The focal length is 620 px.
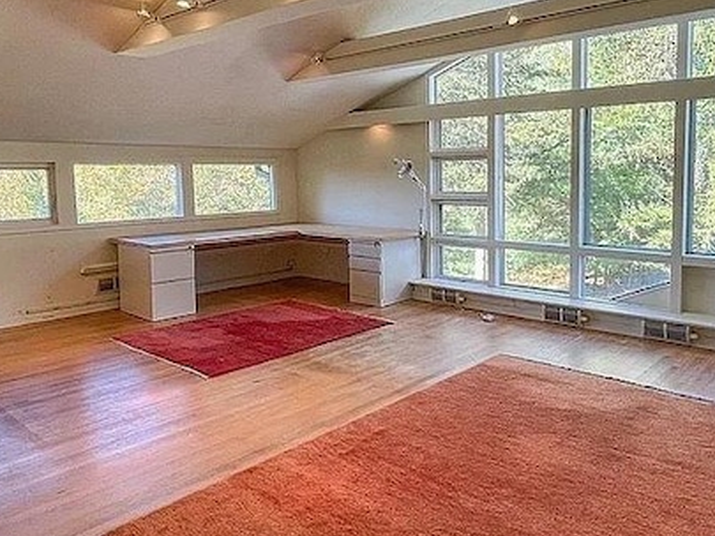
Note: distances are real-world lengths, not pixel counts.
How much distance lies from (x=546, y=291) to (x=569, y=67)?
7.36 feet

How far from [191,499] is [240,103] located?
4.62 meters

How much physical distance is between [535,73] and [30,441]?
205 inches

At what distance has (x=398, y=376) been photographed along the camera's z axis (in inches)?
180

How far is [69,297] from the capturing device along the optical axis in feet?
21.7

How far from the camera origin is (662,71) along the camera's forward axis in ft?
16.9

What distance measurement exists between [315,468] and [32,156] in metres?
4.73

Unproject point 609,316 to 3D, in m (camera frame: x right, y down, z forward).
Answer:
(2.30, 0.44, 5.53)

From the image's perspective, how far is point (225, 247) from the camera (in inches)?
299

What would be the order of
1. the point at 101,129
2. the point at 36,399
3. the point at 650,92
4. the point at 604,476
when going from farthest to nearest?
the point at 101,129, the point at 650,92, the point at 36,399, the point at 604,476

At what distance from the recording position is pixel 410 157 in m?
7.23

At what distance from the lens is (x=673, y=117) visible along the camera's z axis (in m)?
5.18

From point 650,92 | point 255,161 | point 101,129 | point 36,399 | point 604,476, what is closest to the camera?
point 604,476

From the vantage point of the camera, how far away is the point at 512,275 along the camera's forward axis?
21.6 feet

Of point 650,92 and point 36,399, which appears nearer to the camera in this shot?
point 36,399

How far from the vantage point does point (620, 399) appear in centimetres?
397

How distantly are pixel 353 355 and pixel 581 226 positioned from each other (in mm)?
2610

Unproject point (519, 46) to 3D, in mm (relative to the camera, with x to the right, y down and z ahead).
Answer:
(1297, -1769, 4739)

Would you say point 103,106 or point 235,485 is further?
point 103,106

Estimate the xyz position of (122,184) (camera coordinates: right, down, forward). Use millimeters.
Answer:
(-2603, -950, 7018)

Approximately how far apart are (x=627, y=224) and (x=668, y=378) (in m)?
1.77

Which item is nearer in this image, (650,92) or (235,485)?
(235,485)

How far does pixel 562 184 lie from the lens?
6.01 metres
